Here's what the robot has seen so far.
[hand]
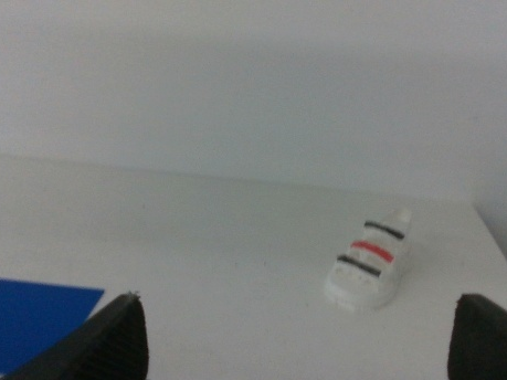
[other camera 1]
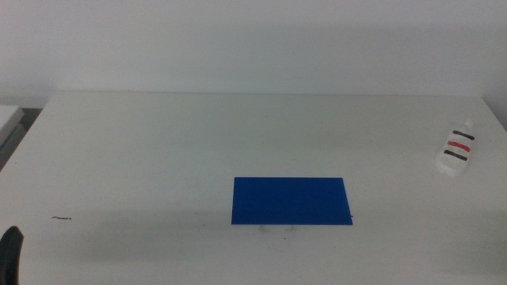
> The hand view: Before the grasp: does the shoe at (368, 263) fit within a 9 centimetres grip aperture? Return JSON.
{"result": true}
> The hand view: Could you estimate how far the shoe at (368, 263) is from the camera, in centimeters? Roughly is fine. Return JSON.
{"result_cm": 42}
